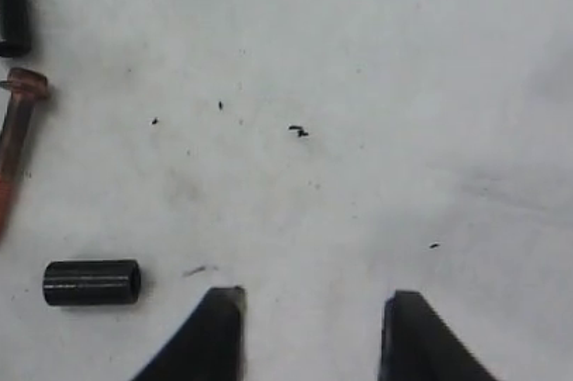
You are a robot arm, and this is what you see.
- Camera distance of the bolt near (x=28, y=86)? Tell me briefly.
- Its depth is about 29.6 centimeters.
- Please work out how wide the smooth black cylindrical sleeve near (x=72, y=283) is. Tell me briefly.
- Something like 1.7 centimeters.
- Distance between the smooth black cylindrical sleeve near (x=72, y=283) and the bolt near (x=28, y=86) please
Tell me briefly.
- ~8.6 centimeters
- So how long's the smooth black cylindrical sleeve near (x=72, y=283)? Tell me briefly.
- Roughly 3.7 centimeters at its longest.
